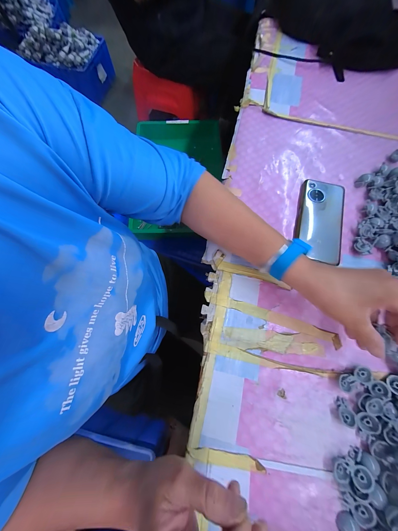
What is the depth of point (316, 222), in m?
0.346
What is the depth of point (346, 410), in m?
0.259
